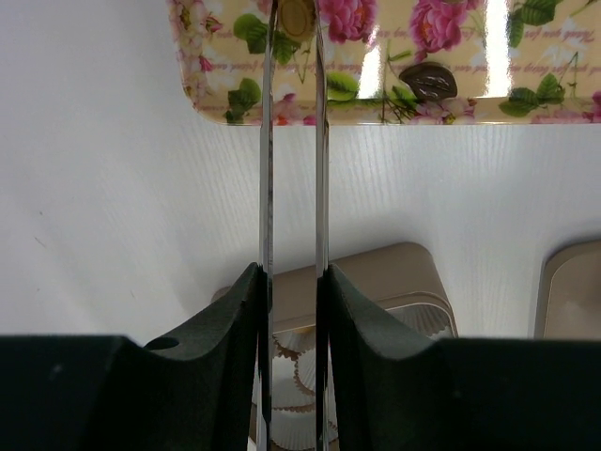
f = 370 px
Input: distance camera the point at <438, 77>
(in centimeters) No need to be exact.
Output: approximately 19 centimeters
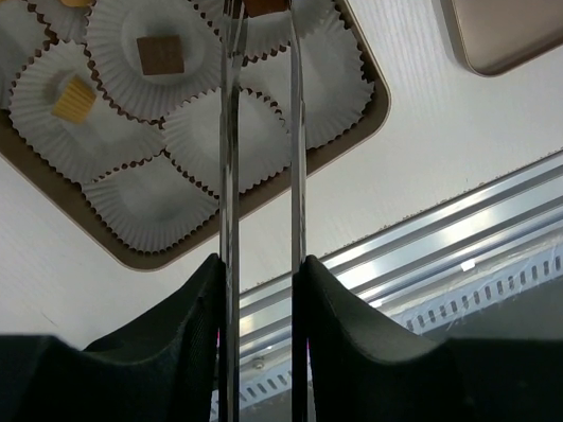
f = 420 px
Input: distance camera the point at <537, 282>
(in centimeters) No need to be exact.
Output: approximately 39 centimeters
